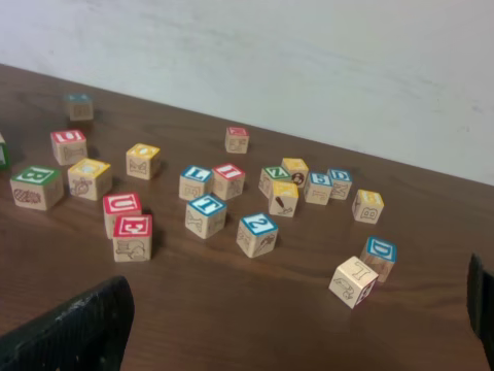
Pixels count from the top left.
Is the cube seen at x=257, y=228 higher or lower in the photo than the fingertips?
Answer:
higher
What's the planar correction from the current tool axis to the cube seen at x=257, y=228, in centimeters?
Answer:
4.1 cm to the left, then 10.7 cm down
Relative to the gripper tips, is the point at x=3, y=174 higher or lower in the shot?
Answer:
higher
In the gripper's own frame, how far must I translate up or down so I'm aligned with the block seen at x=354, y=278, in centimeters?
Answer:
13.5 cm down
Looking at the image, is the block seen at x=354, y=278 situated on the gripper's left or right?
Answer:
right
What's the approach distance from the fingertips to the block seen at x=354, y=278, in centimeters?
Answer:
about 17.1 cm
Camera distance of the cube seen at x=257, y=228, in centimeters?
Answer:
about 33.3 cm
